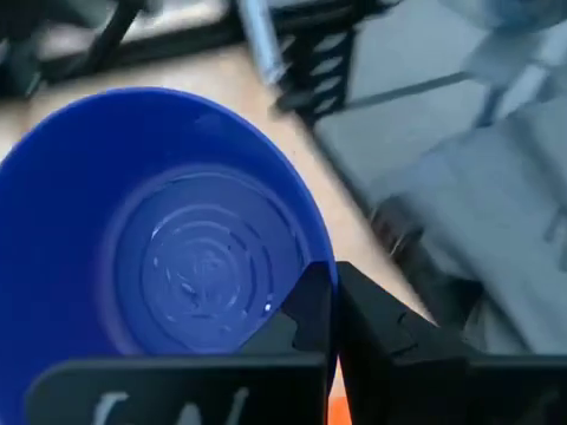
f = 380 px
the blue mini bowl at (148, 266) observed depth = 14.6 centimeters
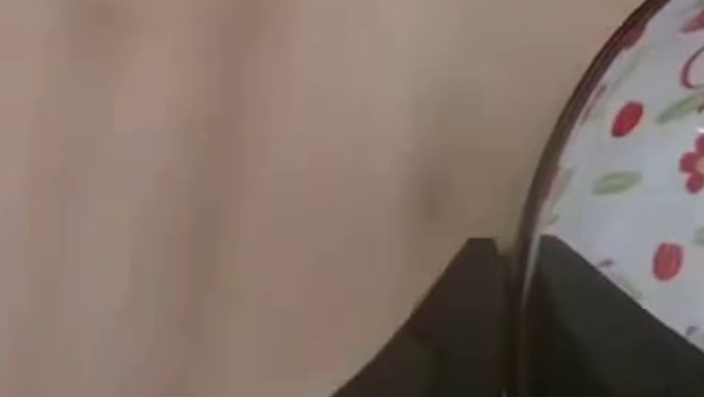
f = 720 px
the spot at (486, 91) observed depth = 18.1 centimeters
